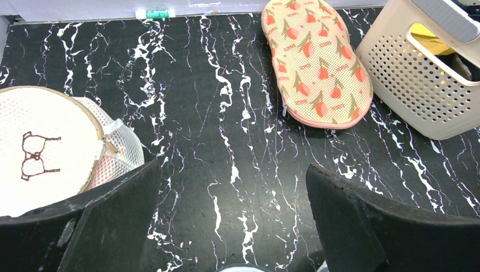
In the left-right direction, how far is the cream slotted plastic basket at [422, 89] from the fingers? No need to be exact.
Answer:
Right: 0.30 meters.
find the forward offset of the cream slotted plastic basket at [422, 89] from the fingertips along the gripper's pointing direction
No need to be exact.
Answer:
0.23 meters.
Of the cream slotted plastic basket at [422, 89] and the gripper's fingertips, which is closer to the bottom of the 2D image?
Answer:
The gripper's fingertips.
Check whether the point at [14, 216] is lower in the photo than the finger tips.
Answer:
Yes.
